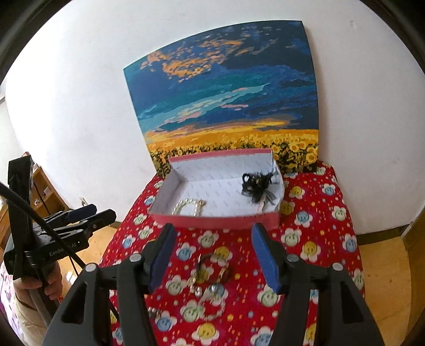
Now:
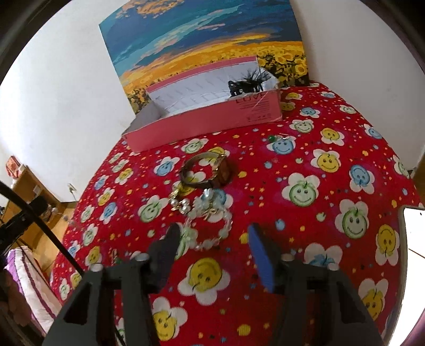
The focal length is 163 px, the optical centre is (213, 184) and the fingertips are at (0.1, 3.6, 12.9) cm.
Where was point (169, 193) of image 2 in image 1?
[188, 278]
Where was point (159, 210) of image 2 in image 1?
[181, 289]
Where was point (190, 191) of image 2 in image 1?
[203, 281]
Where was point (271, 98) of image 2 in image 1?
[272, 217]
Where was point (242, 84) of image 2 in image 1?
[254, 183]
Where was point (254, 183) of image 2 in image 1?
[243, 285]
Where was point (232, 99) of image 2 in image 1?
[241, 215]
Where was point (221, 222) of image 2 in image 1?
[219, 307]
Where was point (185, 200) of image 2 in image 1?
[199, 287]
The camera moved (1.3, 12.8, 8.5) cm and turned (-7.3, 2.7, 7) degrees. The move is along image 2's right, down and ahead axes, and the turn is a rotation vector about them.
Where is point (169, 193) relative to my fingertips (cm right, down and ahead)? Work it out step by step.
In image 1: (188, 278)
Lens distortion: too large to triangulate
Depth by eye ≈ 18.8 cm
Right of the camera = (x − centre x) × depth ÷ focal length = (169 − 213) × 18.8 ÷ 163 = -5.1 cm
Down from the camera = (y − centre y) × depth ÷ focal length = (193 − 184) × 18.8 ÷ 163 = 1.0 cm
Offset = (right, down, depth) − fingertips = (-5.1, 1.0, 18.8) − (0.1, 3.6, 12.9) = (-5.2, -2.6, 5.9) cm
Between the fingers? no
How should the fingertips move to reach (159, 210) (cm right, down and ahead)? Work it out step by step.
In image 1: (181, 289)
Lens distortion: too large to triangulate
Depth by eye ≈ 17.4 cm
Right of the camera ≈ -6.0 cm
Down from the camera ≈ 2.9 cm
Offset = (right, down, depth) − fingertips = (-6.0, 2.9, 17.4) − (0.1, 3.6, 12.9) = (-6.1, -0.7, 4.5) cm
Between the fingers? no
